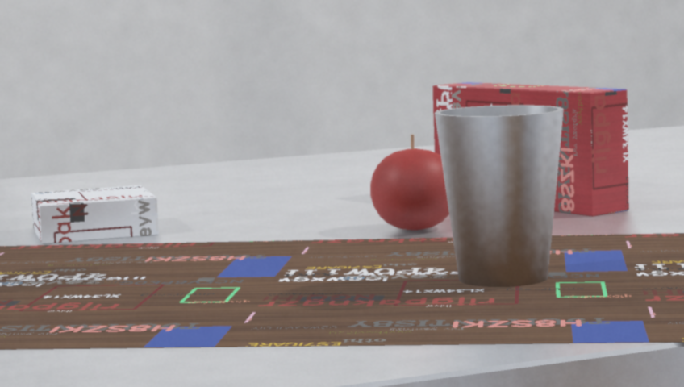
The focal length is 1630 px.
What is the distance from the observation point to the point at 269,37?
3417 millimetres

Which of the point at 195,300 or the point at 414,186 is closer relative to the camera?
the point at 195,300

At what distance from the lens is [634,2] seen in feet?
12.01

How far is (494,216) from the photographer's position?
899mm

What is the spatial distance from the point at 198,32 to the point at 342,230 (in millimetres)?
2284

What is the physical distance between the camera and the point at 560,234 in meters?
1.08

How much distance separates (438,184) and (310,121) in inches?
93.44

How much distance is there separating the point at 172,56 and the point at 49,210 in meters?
2.26

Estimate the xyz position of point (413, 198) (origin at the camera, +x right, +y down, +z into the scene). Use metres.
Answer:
(0.048, 0.004, 1.096)

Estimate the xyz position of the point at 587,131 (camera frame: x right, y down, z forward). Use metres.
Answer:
(0.174, -0.044, 1.149)

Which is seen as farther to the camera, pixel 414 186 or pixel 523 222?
pixel 414 186

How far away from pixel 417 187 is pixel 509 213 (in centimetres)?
20.3

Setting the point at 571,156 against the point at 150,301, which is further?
the point at 571,156

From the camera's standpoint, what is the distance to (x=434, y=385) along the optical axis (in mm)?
717

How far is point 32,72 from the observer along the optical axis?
327.8 cm

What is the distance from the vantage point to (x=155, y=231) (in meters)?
1.15

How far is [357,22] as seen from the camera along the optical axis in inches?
136.69

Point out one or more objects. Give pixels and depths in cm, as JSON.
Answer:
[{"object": "box", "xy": [94, 214], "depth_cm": 113.3}]
